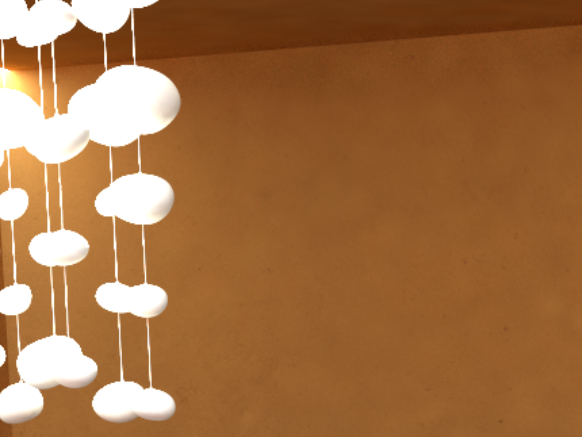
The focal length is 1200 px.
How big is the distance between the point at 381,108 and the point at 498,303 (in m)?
1.30

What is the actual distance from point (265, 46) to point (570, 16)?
1.73 meters

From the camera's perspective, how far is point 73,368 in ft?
6.75

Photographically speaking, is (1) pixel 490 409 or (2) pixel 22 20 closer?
(2) pixel 22 20

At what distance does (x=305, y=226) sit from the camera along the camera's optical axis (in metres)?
7.01

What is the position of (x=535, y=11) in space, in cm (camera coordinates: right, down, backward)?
(125, -106, -617)

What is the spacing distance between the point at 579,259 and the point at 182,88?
2.54 metres

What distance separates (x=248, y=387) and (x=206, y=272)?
727 millimetres

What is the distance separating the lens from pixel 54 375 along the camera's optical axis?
2069 millimetres

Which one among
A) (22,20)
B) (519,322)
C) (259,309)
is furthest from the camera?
(259,309)

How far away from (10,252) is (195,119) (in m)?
1.45

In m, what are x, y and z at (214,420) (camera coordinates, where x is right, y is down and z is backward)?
(-0.46, 1.20, -7.15)

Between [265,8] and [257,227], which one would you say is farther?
[257,227]

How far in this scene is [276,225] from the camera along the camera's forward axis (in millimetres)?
7058

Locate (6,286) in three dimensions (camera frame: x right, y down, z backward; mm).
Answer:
(-1754, 425, -7565)

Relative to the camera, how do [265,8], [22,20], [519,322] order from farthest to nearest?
[519,322] > [265,8] > [22,20]

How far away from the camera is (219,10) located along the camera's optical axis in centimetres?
594

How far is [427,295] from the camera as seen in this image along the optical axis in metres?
6.79

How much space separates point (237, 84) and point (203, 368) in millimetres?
1688

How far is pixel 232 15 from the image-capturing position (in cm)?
608

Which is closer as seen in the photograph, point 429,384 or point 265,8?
point 265,8

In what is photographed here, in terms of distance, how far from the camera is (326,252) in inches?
274

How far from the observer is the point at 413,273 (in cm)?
681
